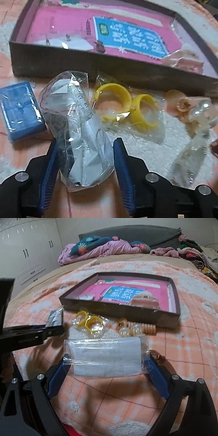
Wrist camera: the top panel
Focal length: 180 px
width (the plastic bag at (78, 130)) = 0.031 m.
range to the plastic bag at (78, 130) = 0.105 m.
